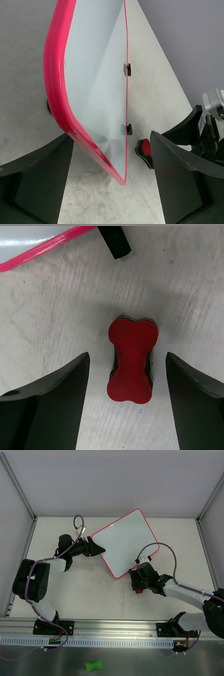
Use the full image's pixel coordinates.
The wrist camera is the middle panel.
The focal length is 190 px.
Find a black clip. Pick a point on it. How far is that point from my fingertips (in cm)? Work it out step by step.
Where the fingertips would meet: pixel (127, 358), depth ~ 14.9 cm
Black clip: pixel (112, 236), depth ~ 12.2 cm
Ahead = object depth - fingertip depth = 12.2 - 14.9 = -2.7 cm
Right of the fingertips ~ -0.9 cm
Down from the fingertips ~ -8.2 cm
Total distance = sqrt(ahead**2 + right**2 + down**2) = sqrt((-2.7)**2 + (-0.9)**2 + (-8.2)**2) = 8.7 cm
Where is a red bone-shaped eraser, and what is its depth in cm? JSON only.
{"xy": [132, 359], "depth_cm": 14.8}
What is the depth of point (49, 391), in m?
0.078
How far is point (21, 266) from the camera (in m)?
0.159
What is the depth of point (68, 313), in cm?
16.5
